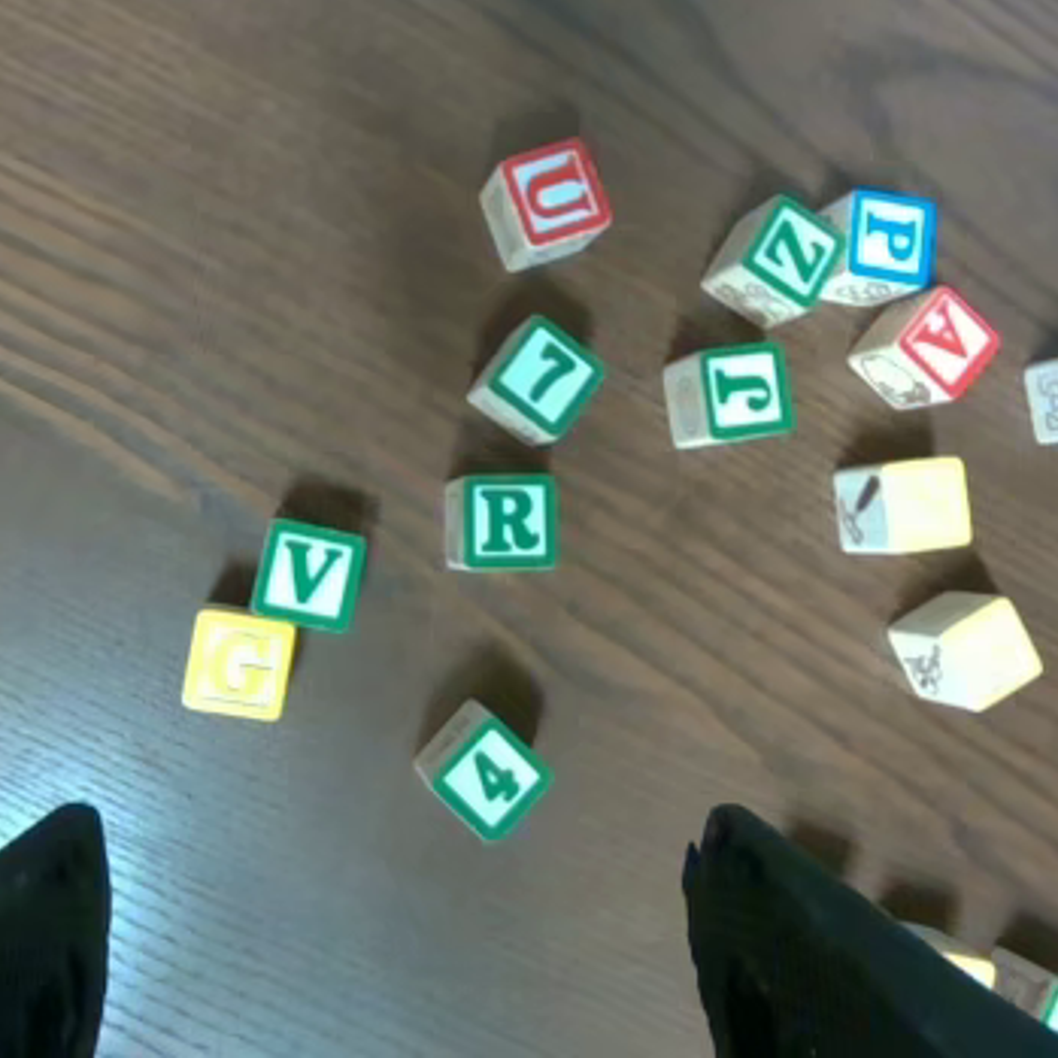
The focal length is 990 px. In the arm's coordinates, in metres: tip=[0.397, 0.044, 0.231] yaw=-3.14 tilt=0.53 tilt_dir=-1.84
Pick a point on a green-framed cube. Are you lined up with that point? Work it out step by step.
Green-framed cube: pixel (538, 386)
Spot straight below the gripper: (280, 656)
Gap right in the image ≈ 0.080 m
Gap up in the image ≈ 0.085 m
Image right, in the arm's axes = (cos(yaw), sin(yaw)) = (cos(-3.14), sin(-3.14)) = (-1.000, -0.002)
Image up, in the arm's axes = (-sin(yaw), cos(yaw)) = (0.002, -1.000)
Move = gap right * image right + gap up * image up = 0.080 * (-1.000, -0.002) + 0.085 * (0.002, -1.000) = (-0.080, -0.085) m
Goal = tip + move = (0.397, 0.044) + (-0.080, -0.085) = (0.317, -0.041) m
Length of the move = sqrt((-0.080)^2 + (-0.085)^2) = 0.117 m
Lined up (within 0.02 m)? 0.117 >= 0.02, so no
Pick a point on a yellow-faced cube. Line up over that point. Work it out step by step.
Yellow-faced cube: pixel (234, 680)
Spot straight below the gripper: (280, 656)
Gap right in the image ≈ -0.013 m
Gap up in the image ≈ -0.008 m
Image right, in the arm's axes = (cos(yaw), sin(yaw)) = (cos(-3.14), sin(-3.14)) = (-1.000, -0.002)
Image up, in the arm's axes = (-sin(yaw), cos(yaw)) = (0.002, -1.000)
Move = gap right * image right + gap up * image up = -0.013 * (-1.000, -0.002) + (-0.008) * (0.002, -1.000) = (0.013, 0.008) m
Goal = tip + move = (0.397, 0.044) + (0.013, 0.008) = (0.410, 0.052) m
Length of the move = sqrt(0.013^2 + 0.008^2) = 0.015 m
Lined up to begin with (within 0.02 m)? 0.015 < 0.02, so yes
